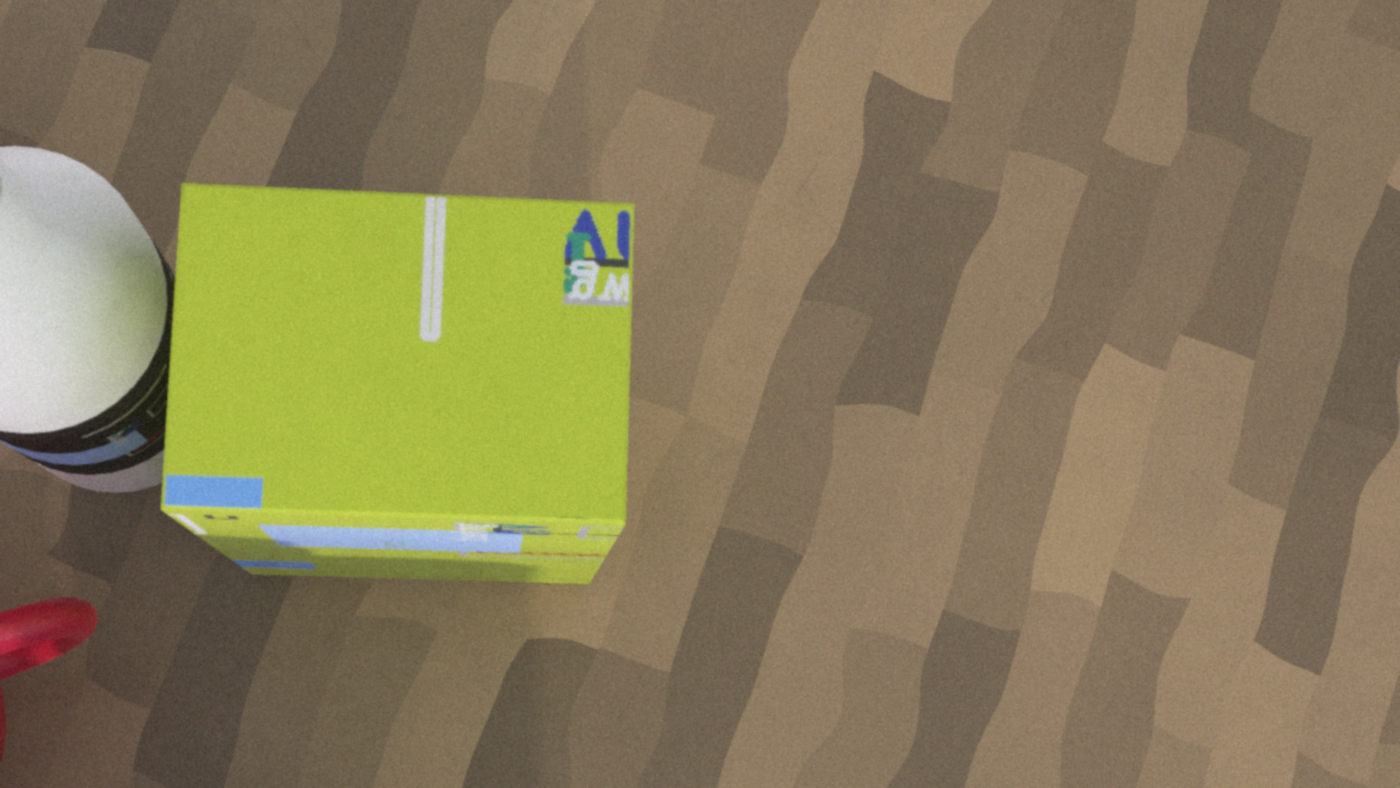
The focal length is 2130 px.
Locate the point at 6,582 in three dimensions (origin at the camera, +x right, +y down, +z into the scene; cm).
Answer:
(-19.0, 5.2, 58.4)

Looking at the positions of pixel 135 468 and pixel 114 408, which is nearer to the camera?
pixel 114 408

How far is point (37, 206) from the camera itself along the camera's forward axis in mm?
419

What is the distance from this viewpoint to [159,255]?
0.49 m

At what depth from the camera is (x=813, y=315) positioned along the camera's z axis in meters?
0.62

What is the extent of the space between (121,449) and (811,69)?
0.23 metres

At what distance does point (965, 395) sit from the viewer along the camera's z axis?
0.62 metres

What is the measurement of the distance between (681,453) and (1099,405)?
0.405ft

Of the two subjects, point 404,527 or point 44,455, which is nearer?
point 404,527

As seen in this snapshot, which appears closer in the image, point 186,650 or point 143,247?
point 143,247

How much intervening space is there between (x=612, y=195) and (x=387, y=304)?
0.619 ft

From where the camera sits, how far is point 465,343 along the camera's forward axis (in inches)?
17.25

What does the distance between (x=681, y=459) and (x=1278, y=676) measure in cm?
18.3

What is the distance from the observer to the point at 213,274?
0.43 meters

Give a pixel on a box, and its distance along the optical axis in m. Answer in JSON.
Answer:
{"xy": [400, 382], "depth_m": 0.436}

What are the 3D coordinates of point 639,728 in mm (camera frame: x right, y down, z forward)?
(-17, 93, 594)

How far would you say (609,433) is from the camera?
438 mm

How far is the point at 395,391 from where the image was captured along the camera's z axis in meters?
0.43
